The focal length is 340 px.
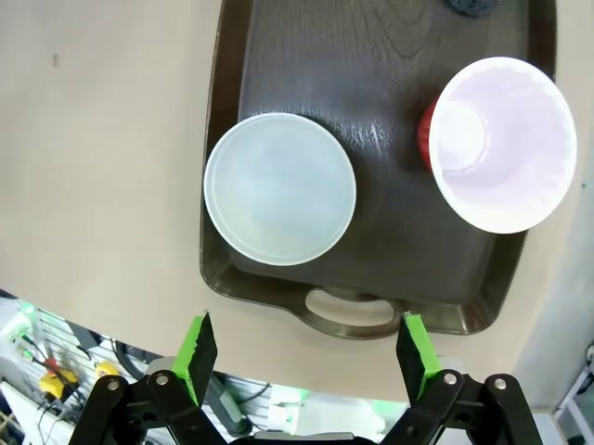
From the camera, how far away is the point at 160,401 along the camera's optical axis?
8.1 cm

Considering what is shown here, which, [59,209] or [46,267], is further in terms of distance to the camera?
[46,267]

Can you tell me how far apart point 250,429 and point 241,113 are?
0.566 meters

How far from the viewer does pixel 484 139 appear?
25.0 centimetres

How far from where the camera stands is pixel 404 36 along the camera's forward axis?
0.778 ft

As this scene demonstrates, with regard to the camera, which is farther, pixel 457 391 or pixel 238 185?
pixel 238 185

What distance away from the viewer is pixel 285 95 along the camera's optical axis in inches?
10.57

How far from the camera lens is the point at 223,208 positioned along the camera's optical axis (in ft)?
0.857

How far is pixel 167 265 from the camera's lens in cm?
34.2

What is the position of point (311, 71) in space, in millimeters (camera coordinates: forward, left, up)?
(259, -11, 131)

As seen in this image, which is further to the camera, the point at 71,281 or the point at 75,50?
the point at 71,281

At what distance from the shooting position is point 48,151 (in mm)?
324

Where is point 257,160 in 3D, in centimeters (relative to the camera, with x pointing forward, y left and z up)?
(26.8, 3.3, 5.6)

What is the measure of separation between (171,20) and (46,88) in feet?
0.615

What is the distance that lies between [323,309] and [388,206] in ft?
0.377

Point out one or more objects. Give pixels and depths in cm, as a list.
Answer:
- red cup (501, 143): 22.9 cm

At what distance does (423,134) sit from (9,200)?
53.0cm

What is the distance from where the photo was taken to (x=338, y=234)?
0.248m
